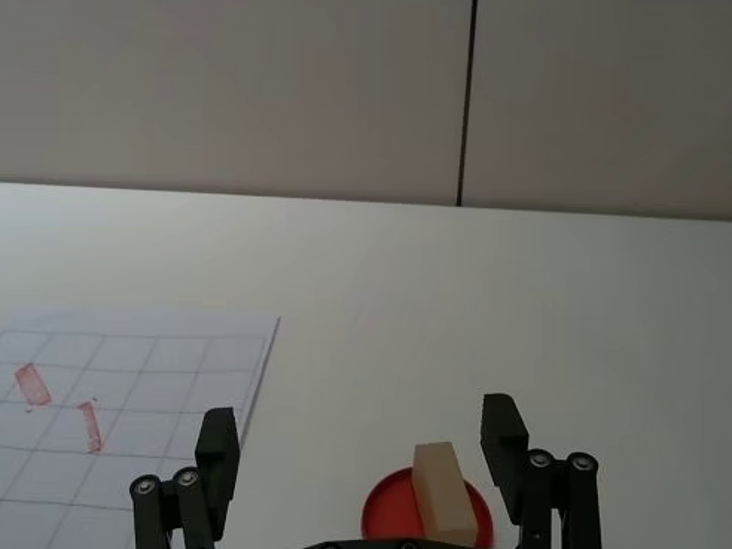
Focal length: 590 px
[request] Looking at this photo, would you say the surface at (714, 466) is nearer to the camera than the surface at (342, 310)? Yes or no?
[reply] yes
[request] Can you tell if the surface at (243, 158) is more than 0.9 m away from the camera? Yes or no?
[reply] no
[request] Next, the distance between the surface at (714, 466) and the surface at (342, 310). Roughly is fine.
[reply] 0.24 m
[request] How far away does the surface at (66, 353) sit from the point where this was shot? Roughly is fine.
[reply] 0.39 m
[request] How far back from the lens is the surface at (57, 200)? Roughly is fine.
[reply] 0.55 m
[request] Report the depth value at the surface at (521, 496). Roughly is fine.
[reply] 0.15 m
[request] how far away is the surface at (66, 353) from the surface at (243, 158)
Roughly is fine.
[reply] 0.24 m
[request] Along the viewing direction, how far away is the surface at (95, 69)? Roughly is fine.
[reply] 0.50 m
